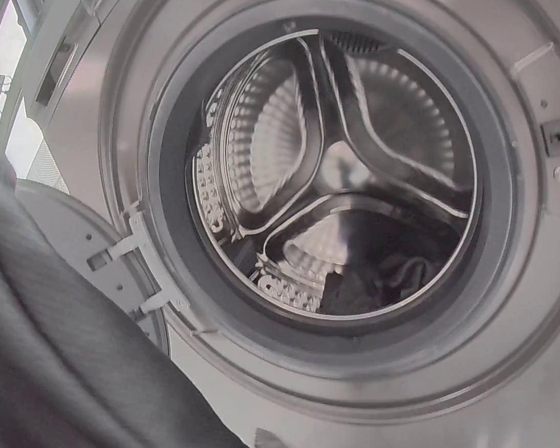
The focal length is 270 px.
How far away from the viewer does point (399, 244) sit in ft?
1.480

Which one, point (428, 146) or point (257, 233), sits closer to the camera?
point (428, 146)

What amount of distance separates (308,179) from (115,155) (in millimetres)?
325

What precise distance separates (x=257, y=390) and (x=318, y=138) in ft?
1.312

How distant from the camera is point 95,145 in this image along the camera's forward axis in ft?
0.871

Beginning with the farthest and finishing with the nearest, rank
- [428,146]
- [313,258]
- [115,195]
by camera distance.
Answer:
[313,258], [428,146], [115,195]

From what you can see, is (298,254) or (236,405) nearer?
(236,405)

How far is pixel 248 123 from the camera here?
51.7 cm

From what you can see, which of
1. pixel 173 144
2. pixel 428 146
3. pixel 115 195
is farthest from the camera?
pixel 428 146

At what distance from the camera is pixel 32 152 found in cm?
145.6

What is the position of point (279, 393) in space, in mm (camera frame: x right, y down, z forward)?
(8, 201, 282)

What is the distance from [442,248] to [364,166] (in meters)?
0.184

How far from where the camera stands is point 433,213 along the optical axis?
43.8cm

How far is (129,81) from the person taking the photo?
8.99 inches

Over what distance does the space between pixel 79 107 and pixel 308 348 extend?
1.244 ft

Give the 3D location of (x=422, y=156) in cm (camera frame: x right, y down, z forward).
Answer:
(22.6, -11.2, 41.8)

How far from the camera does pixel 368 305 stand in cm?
32.6

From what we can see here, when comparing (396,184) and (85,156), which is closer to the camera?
(85,156)

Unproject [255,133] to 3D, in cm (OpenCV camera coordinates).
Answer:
(-4.2, -17.5, 51.7)

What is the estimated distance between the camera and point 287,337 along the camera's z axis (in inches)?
11.08

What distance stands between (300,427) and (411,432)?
137 millimetres

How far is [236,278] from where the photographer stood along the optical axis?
34.1cm

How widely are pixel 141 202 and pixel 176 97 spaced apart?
0.411 ft
